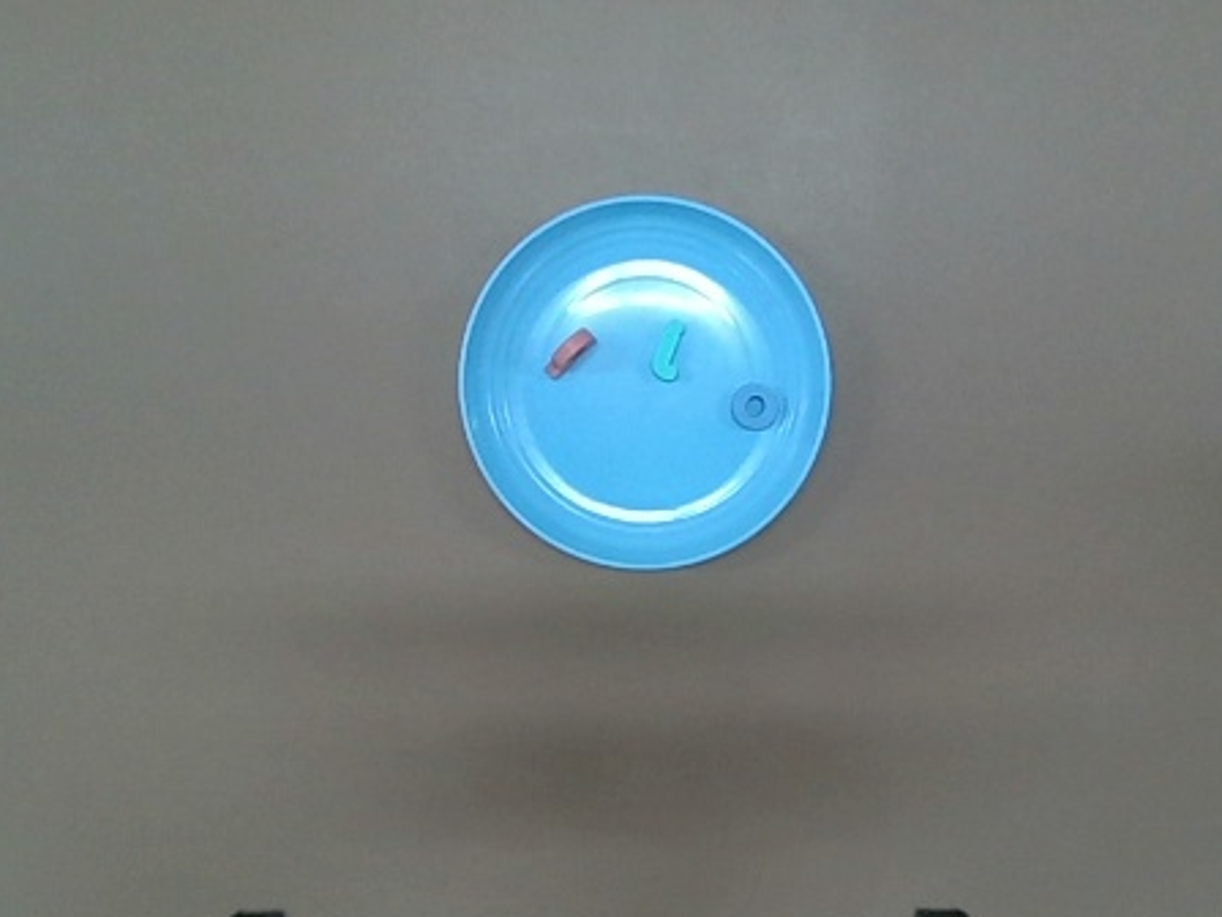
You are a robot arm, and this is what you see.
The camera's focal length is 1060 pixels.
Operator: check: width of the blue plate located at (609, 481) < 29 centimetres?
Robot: yes
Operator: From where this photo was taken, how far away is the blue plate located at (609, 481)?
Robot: 590 millimetres
